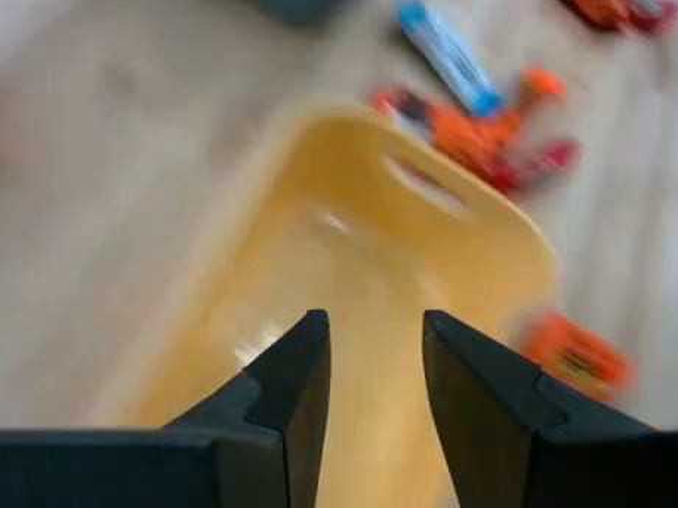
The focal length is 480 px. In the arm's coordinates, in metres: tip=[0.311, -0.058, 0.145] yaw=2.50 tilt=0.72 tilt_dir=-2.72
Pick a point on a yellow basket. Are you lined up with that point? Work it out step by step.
Yellow basket: at (378, 239)
Going straight down, the gripper lands at: (240, 356)
Error right in the image ≈ 0.073 m
Error up in the image ≈ 0.067 m
Image right, in the arm's axes = (cos(yaw), sin(yaw)) = (cos(2.50), sin(2.50)) = (-0.801, 0.598)
Image up, in the arm's axes = (-sin(yaw), cos(yaw)) = (-0.598, -0.801)
Move = error right · image right + error up · image up = 0.073 · (-0.801, 0.598) + 0.067 · (-0.598, -0.801) = (-0.099, -0.010) m
New position = tip + move = (0.311, -0.058) + (-0.099, -0.010) = (0.212, -0.068) m
Distance to move = √((-0.099)² + (-0.010)²) = 0.100 m
Lined up (within 0.02 m)? 0.100 ≥ 0.02, so no
